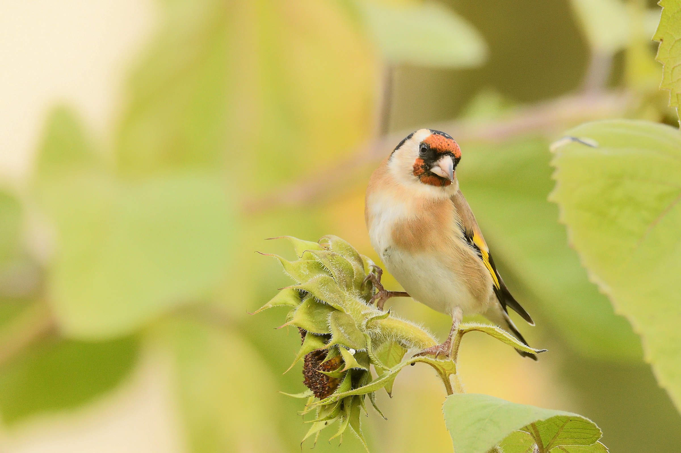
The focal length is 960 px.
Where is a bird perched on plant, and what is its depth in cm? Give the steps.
Location: (434, 237)
Endpoints: (395, 148), (524, 355)
Apparent size = sqrt((524 - 395)^2 + (355 - 148)^2) = 244 px
True size ≈ 11.5 cm
Distance from the camera = focal length * true size / apparent size = 960 * 11.5 / 244 = 45.2 cm
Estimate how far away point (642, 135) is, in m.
0.38
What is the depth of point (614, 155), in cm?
38.1
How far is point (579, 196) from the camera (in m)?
0.38
